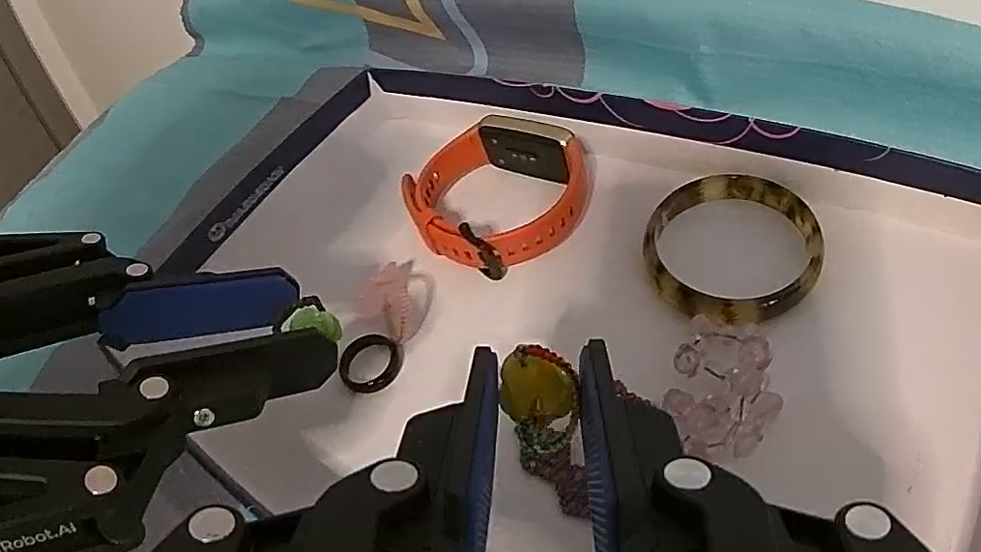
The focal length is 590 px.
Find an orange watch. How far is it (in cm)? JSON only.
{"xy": [533, 149], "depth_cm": 23.0}
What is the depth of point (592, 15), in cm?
28.5
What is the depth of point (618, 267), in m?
0.202
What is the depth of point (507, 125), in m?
0.232
